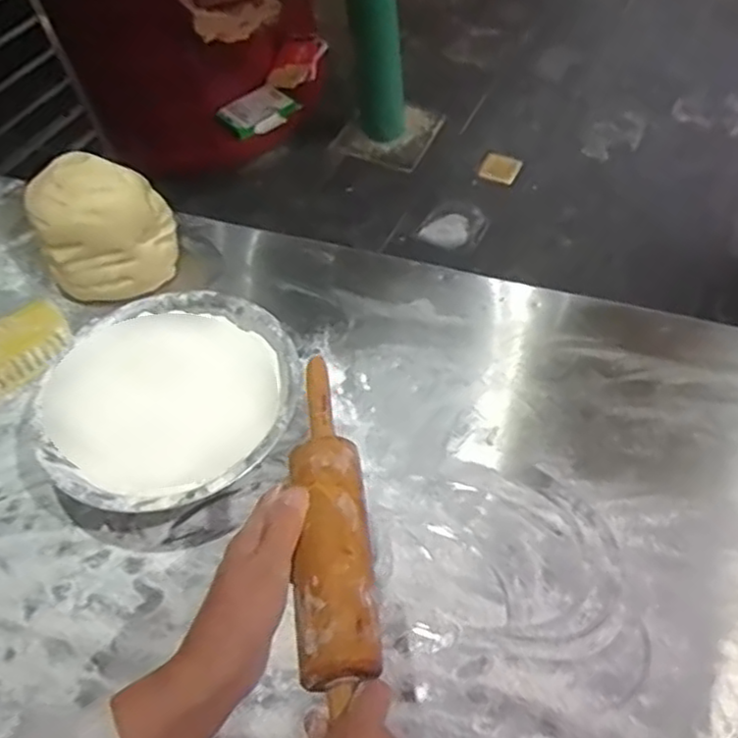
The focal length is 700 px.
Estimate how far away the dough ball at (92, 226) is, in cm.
92.6
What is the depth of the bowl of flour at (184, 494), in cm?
82.4
